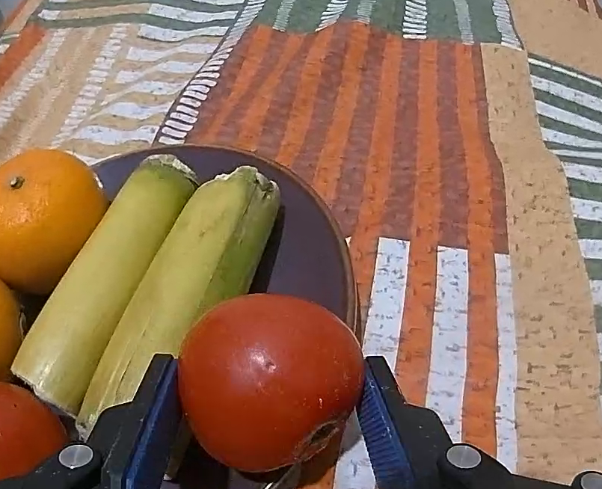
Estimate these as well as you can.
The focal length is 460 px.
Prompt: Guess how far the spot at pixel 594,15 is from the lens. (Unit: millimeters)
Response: 331

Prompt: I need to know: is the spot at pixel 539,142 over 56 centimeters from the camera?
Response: no

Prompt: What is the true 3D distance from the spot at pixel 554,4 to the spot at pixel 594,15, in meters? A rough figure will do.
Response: 0.06

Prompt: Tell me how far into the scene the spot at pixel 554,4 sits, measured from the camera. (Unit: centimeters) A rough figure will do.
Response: 32

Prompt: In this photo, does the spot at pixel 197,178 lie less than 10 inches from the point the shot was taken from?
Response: yes

